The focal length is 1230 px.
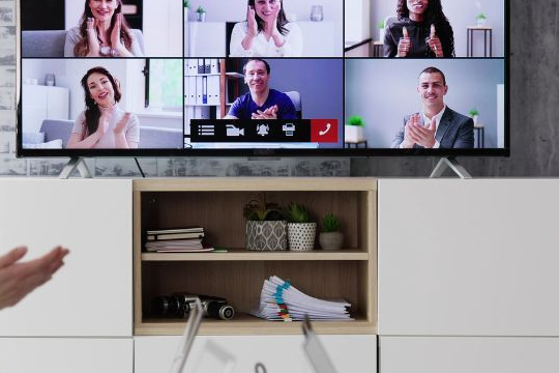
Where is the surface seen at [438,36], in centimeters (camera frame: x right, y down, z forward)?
(51, -48, 398)

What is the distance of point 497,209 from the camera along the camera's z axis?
3.88 m

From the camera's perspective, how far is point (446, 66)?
13.1ft

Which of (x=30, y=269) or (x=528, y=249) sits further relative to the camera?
(x=528, y=249)

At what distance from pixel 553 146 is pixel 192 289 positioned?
1.38 m

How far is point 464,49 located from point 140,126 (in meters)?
1.07

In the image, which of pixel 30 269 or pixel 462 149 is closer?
pixel 30 269

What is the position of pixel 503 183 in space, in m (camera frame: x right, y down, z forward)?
(0.70, -0.01, 3.88)

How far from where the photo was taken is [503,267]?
3.88 m

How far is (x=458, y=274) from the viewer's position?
3874 mm

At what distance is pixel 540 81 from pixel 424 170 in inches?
20.3

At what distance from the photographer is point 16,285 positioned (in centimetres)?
220

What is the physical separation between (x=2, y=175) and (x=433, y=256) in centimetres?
155

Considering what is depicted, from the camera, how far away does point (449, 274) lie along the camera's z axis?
3.88 metres

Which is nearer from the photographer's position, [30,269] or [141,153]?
[30,269]

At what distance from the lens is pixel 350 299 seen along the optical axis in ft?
14.1

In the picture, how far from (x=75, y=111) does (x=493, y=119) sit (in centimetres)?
135

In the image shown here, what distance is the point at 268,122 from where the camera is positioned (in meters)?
3.97

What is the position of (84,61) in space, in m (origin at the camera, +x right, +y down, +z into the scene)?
(-0.62, -0.40, 3.93)

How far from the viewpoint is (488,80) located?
13.2 feet

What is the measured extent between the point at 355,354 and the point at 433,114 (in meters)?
0.81
